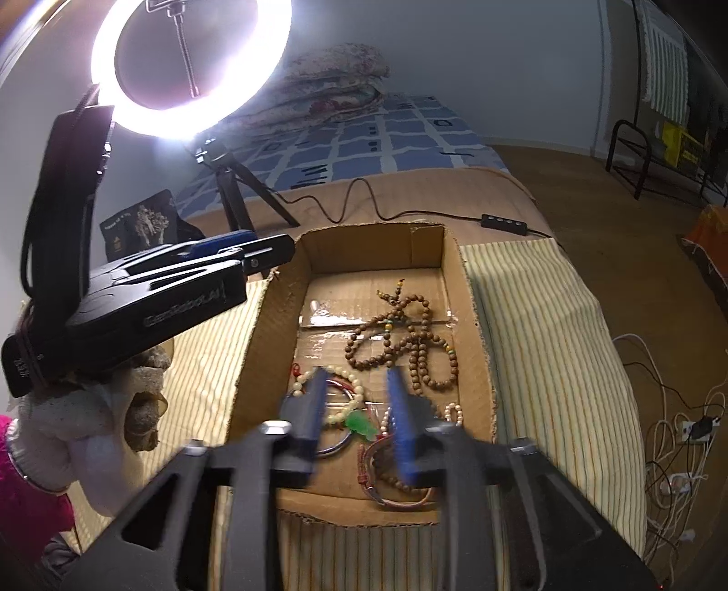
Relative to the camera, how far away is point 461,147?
1.902 ft

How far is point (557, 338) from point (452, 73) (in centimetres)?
150.7

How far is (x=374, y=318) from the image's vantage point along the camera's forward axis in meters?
0.266

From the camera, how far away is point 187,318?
3.60 inches

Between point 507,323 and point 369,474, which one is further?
point 507,323

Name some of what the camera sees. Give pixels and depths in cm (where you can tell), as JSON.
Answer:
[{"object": "brown wooden bead string", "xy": [410, 337]}, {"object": "red cord bracelet", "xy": [387, 493]}, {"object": "cream bead bracelet", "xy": [351, 382]}, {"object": "green pendant", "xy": [360, 425], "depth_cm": 20.5}, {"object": "power strip", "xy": [697, 433]}, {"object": "open cardboard box", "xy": [476, 328], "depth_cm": 19.2}]

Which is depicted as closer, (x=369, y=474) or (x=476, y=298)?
(x=369, y=474)

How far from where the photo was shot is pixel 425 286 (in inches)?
11.56

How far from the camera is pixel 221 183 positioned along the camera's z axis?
0.312 meters

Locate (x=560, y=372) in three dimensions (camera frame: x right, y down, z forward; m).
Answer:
(0.188, 0.065, 0.204)

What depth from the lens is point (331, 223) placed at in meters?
0.421

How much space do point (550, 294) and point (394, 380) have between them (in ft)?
0.815

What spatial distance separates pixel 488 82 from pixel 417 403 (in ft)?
5.540

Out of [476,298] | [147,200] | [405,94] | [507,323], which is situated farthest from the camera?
[405,94]

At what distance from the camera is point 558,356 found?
8.42 inches

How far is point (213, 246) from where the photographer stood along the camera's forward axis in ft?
0.536

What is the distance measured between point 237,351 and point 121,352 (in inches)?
9.02

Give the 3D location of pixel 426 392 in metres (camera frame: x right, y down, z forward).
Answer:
(0.058, 0.076, 0.223)
